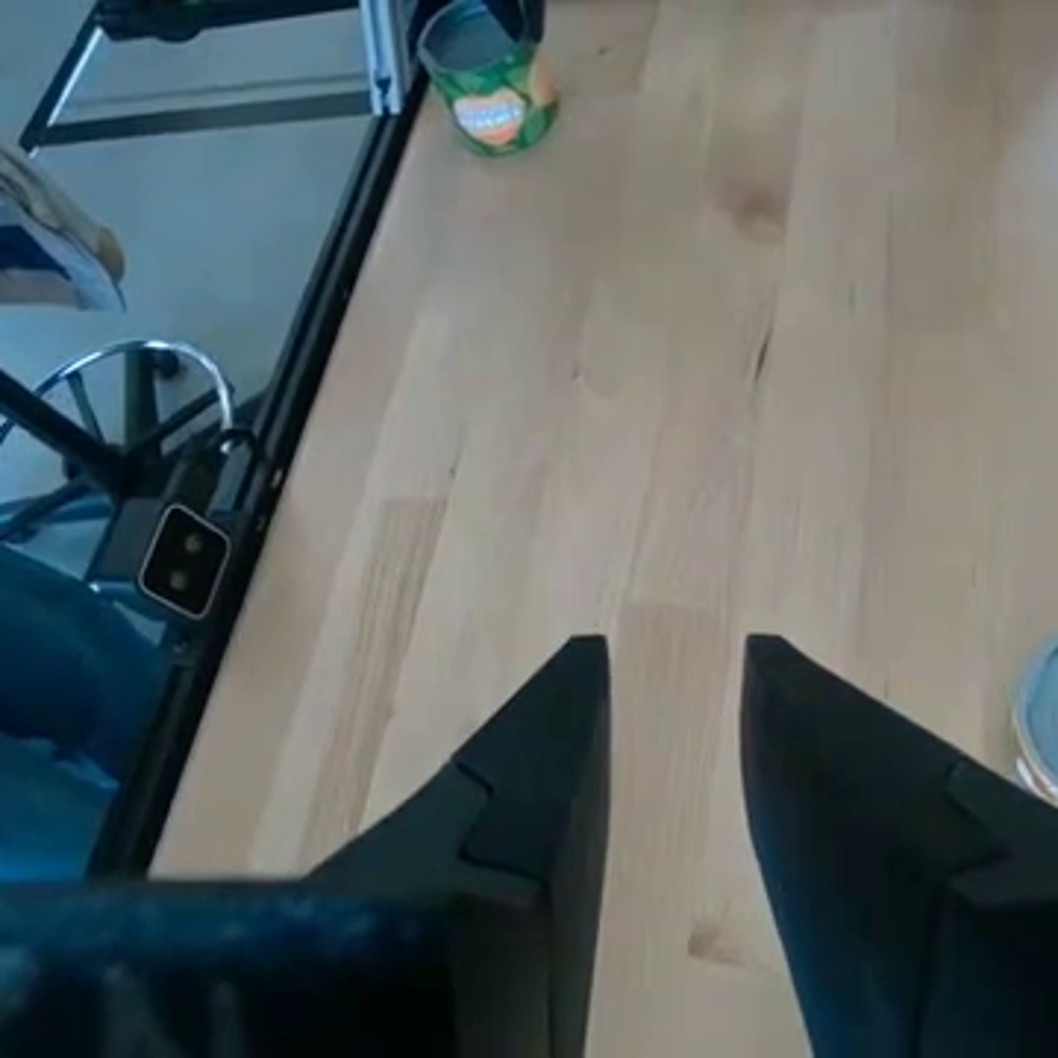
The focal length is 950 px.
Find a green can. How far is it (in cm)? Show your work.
Position in the image: (492, 83)
Opposite edges: (444, 98), (536, 52)
Span in the image = sqrt((536 - 444)^2 + (98 - 52)^2) = 103 px
Physical span ≈ 5.6 cm
Depth = focal length * physical span / span in the image = 950 * 5.6 / 103 = 51.7 cm
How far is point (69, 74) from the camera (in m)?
2.30
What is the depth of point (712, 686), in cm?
37.4
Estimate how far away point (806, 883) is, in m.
0.09
